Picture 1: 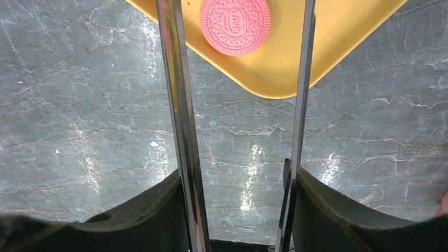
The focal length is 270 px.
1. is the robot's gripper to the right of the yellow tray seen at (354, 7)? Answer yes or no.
No.
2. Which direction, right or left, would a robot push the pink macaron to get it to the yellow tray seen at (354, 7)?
right
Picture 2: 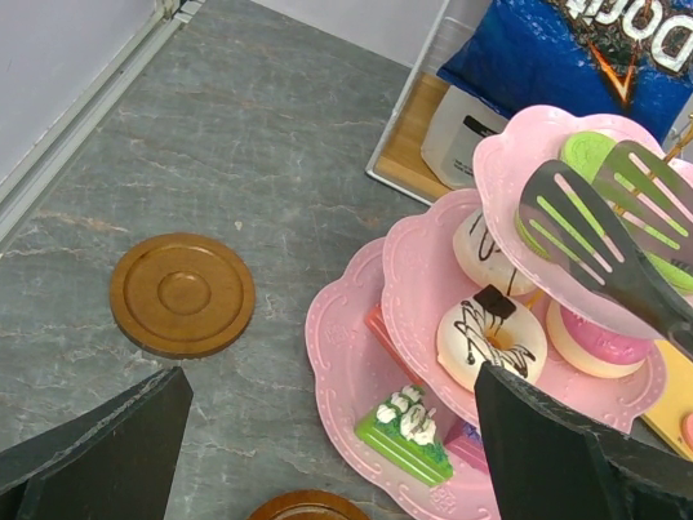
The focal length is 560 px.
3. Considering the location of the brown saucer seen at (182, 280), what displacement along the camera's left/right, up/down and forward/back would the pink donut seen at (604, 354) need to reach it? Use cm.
left 29.0; up 5.1; forward 9.2
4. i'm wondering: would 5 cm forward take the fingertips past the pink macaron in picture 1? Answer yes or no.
No.
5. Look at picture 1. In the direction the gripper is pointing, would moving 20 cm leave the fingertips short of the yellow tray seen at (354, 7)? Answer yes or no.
No.
